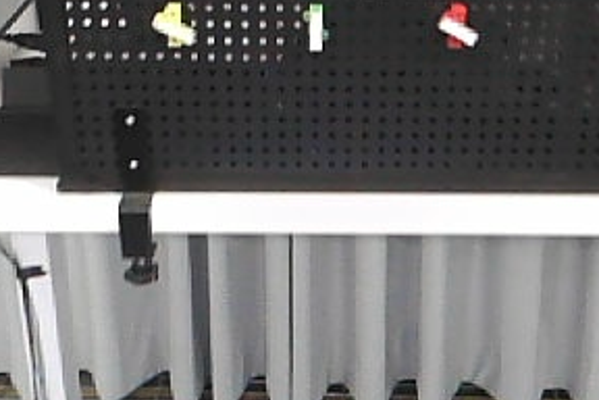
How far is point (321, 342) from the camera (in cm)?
192.2
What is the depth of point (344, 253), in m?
1.879
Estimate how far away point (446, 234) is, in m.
1.776
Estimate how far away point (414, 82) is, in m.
0.958
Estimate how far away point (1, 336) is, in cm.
203.3
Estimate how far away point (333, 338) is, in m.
1.968
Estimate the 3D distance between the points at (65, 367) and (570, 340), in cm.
99.8
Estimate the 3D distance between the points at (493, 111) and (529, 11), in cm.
9.9
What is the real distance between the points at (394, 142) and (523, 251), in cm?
85.3
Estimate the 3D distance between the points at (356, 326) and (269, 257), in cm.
21.5
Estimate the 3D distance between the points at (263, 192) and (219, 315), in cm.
91.9
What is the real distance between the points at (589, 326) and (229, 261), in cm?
66.9
